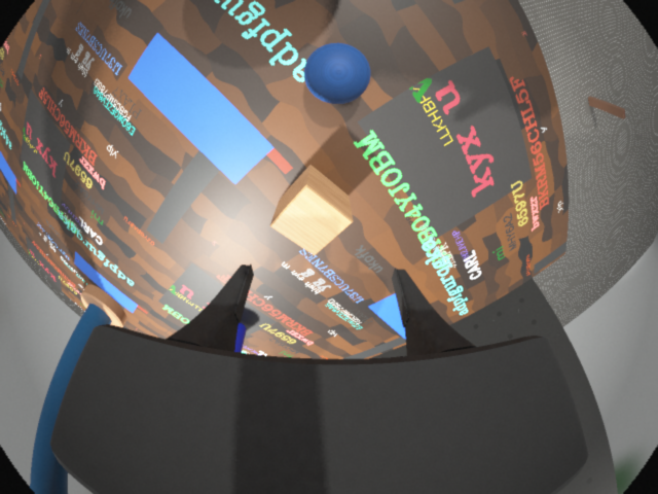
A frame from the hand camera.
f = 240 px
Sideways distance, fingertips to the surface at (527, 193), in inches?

right 6.9 inches

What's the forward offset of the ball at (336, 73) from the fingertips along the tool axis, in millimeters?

roughly 43 millimeters

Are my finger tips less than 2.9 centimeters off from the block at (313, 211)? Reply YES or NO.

NO

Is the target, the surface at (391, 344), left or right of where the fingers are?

right

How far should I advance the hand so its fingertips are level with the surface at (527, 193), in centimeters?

roughly 7.7 centimeters

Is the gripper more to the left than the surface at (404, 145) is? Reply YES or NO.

YES

